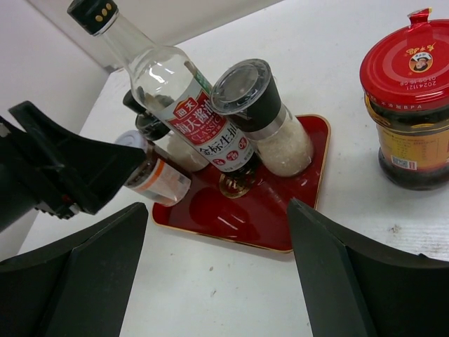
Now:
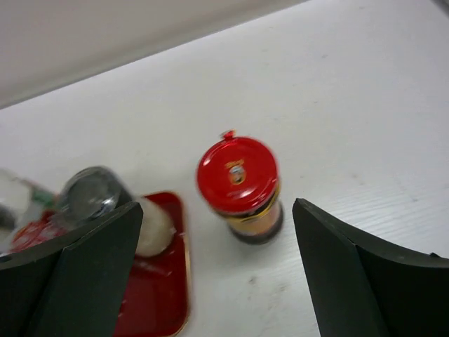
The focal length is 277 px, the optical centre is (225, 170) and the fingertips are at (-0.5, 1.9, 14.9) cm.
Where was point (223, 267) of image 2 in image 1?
[360, 206]
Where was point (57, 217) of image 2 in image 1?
[209, 103]
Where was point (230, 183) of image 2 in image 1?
[409, 70]
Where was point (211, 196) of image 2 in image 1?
[377, 85]
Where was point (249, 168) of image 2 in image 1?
[438, 56]
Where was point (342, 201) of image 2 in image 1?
out of view
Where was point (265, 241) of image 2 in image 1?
[426, 187]
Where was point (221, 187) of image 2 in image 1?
[395, 75]
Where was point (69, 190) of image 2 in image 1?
[225, 77]
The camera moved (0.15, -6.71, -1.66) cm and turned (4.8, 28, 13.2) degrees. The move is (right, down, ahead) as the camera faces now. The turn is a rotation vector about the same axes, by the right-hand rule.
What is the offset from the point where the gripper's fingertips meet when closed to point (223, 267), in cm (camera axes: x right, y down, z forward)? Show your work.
Match in image 1: (360, 206)
Lens distortion: small
Corrected for the turn = (360, 206) rotated by (-4.8, -28, -13.2) degrees = (223, 211)
Disparity in y = 211 − 267 = -56 px
Pixels from centre = 211 − 170 = 41 px
Depth = (focal length × move down − pixels from centre × move ahead) ÷ disparity = (277 × (-6.71) − 41 × (-1.66)) ÷ (-56) = (-1858.67 − (-68.06)) ÷ (-56) = -1790.61 ÷ (-56) = 32.0 cm
Right of the camera = (x − centre x) × depth ÷ focal length = (223 − 225) × 32.0 ÷ 277 = -0.2 cm
Down from the camera = (y − centre y) × depth ÷ focal length = (267 − 170) × 32.0 ÷ 277 = 11.2 cm
From the fingertips = (right, down, depth) − fingertips = (-0.2, 11.2, 32.0) − (-0.5, 1.9, 14.9) = (0.3, 9.3, 17.1) cm
Would the fingertips close on that exact spot? no
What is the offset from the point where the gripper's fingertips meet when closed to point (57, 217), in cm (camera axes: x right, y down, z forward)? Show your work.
Match in image 1: (209, 103)
Lens distortion: small
Corrected for the turn = (209, 103) rotated by (-4.8, -28, -13.2) degrees = (44, 141)
Disparity in y = 141 − 217 = -76 px
Pixels from centre = 141 − 170 = -29 px
Depth = (focal length × move down − pixels from centre × move ahead) ÷ disparity = (277 × (-6.71) − (-29) × (-1.66)) ÷ (-76) = (-1858.67 − 48.14) ÷ (-76) = -1906.81 ÷ (-76) = 25.1 cm
Right of the camera ≈ -15.5 cm
Down from the camera ≈ 4.3 cm
From the fingertips = (right, down, depth) − fingertips = (-15.5, 4.3, 25.1) − (-0.5, 1.9, 14.9) = (-15.0, 2.4, 10.2) cm
Would the fingertips close on that exact spot? no
